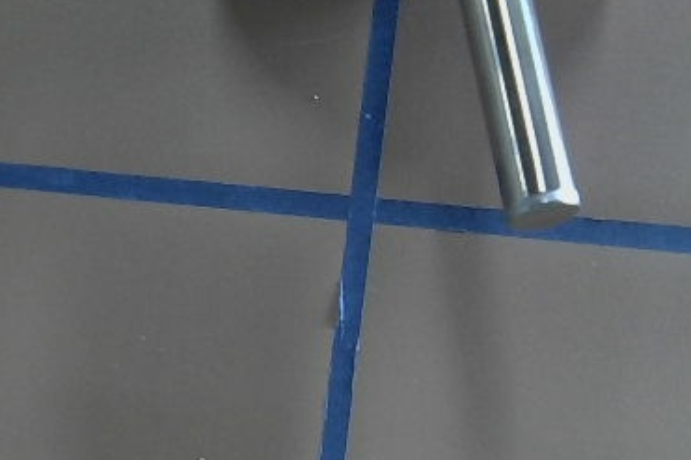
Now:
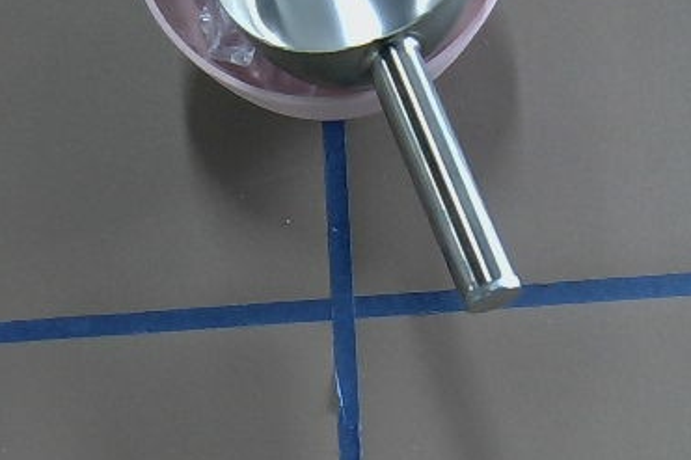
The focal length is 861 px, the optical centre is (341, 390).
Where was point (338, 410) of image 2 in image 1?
[336, 324]
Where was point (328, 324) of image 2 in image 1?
[342, 225]
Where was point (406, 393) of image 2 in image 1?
[417, 318]
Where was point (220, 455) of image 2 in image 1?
[197, 352]
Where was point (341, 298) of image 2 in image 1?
[362, 197]
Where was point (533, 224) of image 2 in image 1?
[597, 148]
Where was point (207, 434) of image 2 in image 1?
[186, 327]
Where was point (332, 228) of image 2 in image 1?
[365, 113]
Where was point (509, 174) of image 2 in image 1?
[580, 84]
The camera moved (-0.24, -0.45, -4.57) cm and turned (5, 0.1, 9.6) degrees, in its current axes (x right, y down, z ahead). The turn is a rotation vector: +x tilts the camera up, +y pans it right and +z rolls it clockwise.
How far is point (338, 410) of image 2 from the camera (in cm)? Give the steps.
In image 1: (336, 324)
Lens distortion: small
Corrected for the turn = (336, 324) rotated by (-5, -0.1, -9.6) degrees = (330, 401)
Shift in y = 401 - 410 = -9 px, too small to triangulate
Estimated depth ≈ 38.0 cm
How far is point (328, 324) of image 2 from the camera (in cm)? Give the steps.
In image 1: (342, 225)
Lens distortion: small
Corrected for the turn = (342, 225) rotated by (-5, -0.1, -9.6) degrees = (320, 304)
Shift in y = 304 - 324 = -20 px
Pixels from centre = 304 - 390 = -86 px
Depth = (focal length × move down - pixels from centre × move ahead) / shift = (861 × (-0.45) - (-86) × (-4.57)) / (-20) = (-387.45 - 393.02) / (-20) = -780.47 / (-20) = 39.0 cm
